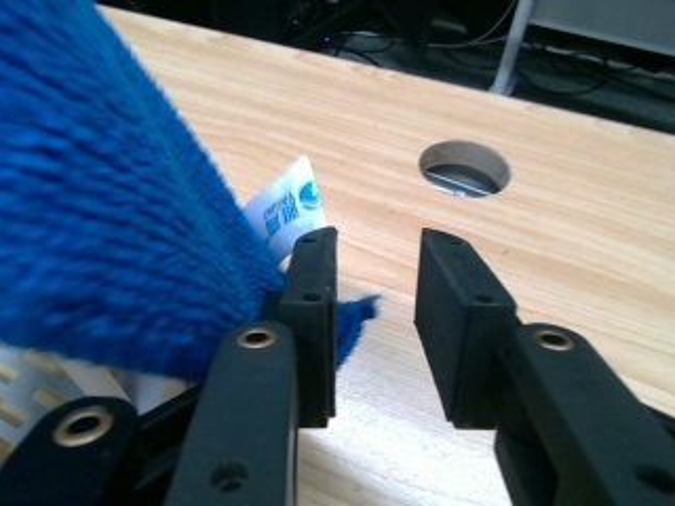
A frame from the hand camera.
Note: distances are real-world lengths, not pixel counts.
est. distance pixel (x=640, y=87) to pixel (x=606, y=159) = 1626 millimetres
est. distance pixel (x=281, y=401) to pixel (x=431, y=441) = 115 millimetres
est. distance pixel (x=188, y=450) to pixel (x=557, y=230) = 214 millimetres
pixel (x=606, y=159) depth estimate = 259 millimetres
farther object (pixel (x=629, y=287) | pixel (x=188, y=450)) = pixel (x=629, y=287)
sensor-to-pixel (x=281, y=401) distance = 57 millimetres
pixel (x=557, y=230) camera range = 221 millimetres
